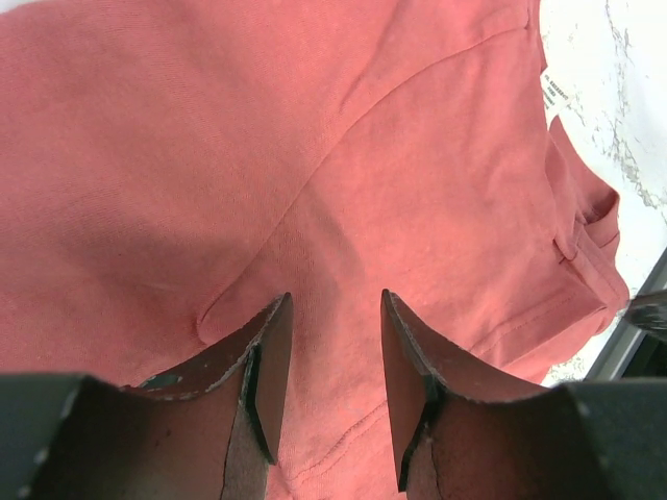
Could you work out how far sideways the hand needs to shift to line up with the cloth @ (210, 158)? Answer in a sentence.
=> Centering the tool tip on the cloth @ (210, 158) calls for a sideways translation of 0.05 m to the left.
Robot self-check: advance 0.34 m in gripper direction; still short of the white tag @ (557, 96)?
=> no
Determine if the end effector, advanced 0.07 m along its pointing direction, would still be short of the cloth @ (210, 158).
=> no
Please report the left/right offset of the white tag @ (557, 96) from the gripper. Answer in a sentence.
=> The lateral offset of the white tag @ (557, 96) from the gripper fingertips is 0.14 m to the right.
